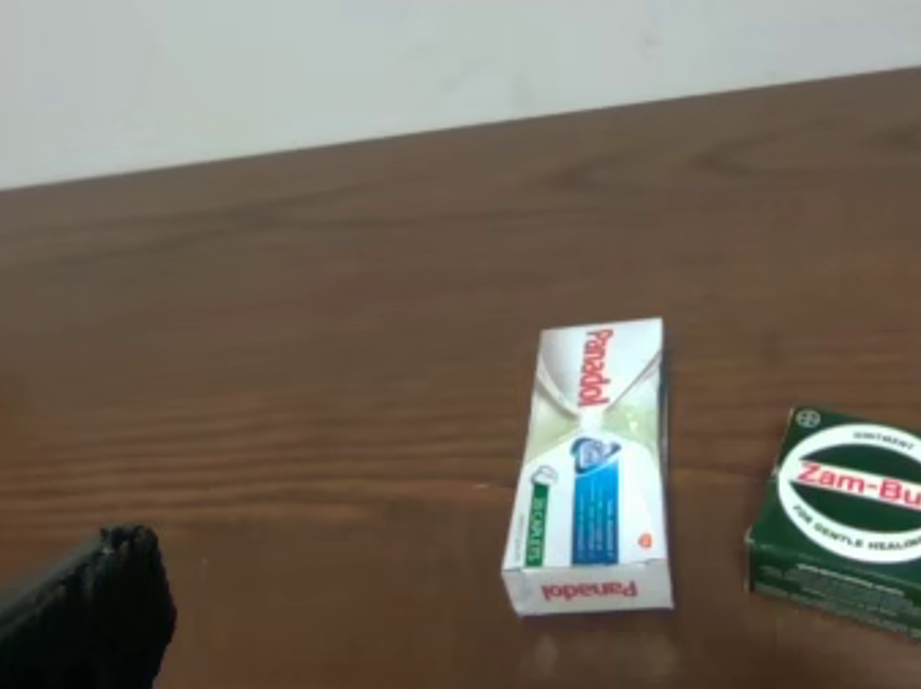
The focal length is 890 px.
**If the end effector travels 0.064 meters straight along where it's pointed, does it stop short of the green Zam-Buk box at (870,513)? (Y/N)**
Y

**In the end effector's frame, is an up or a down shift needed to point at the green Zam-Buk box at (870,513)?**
down

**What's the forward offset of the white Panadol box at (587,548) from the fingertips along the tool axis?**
13.1 centimeters

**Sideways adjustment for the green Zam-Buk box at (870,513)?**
9.3 centimeters right

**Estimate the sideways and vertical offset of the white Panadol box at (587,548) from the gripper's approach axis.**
0.8 centimeters right and 12.7 centimeters down

